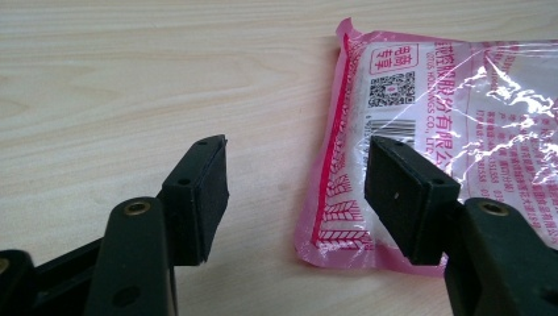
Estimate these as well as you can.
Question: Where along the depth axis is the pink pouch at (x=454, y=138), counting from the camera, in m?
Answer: approximately 0.128 m

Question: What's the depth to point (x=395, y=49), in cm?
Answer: approximately 15.7 cm

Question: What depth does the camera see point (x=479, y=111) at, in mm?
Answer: approximately 132 mm

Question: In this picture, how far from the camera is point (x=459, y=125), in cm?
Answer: approximately 13.0 cm

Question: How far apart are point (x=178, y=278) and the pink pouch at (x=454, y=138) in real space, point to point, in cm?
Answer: approximately 13.3 cm

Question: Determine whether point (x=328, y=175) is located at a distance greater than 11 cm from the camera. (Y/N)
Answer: Y

